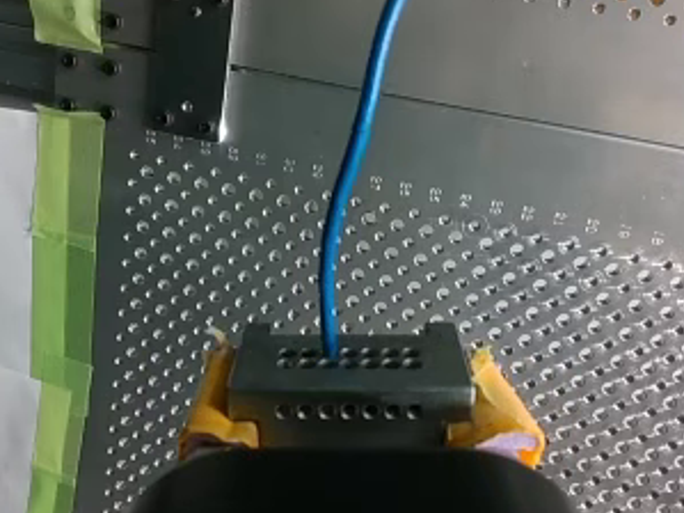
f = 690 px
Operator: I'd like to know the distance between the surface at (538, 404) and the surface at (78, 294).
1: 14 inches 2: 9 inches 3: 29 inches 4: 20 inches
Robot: 1: 14 inches
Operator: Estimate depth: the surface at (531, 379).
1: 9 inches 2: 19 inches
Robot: 2: 19 inches
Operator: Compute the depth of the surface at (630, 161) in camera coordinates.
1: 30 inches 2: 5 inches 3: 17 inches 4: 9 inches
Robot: 3: 17 inches
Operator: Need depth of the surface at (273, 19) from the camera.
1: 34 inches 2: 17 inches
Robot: 2: 17 inches
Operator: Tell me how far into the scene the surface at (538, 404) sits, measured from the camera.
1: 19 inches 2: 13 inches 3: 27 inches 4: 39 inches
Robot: 1: 19 inches
